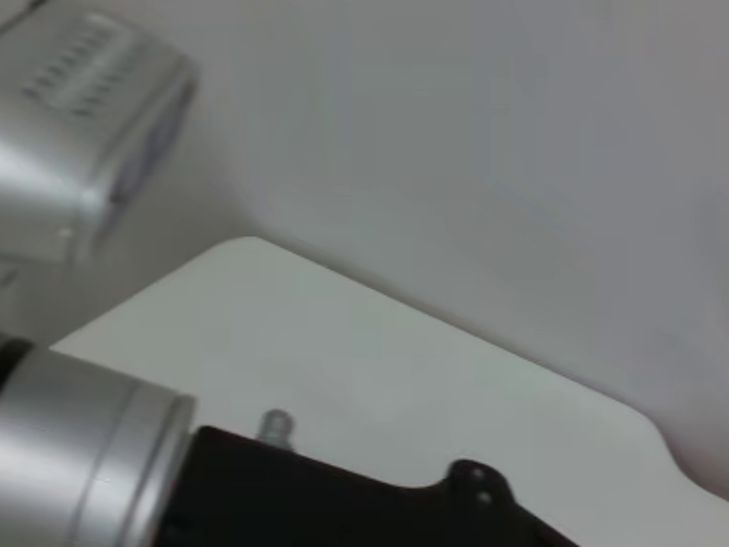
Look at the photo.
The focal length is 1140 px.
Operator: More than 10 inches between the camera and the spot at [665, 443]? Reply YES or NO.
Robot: YES.
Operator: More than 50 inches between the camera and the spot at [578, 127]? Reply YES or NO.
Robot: NO.
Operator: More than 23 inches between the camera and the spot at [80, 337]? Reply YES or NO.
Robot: YES.
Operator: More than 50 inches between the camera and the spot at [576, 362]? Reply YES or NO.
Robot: NO.
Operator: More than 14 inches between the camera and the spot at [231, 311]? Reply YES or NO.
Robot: YES.
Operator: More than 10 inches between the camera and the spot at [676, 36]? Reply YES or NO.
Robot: YES.
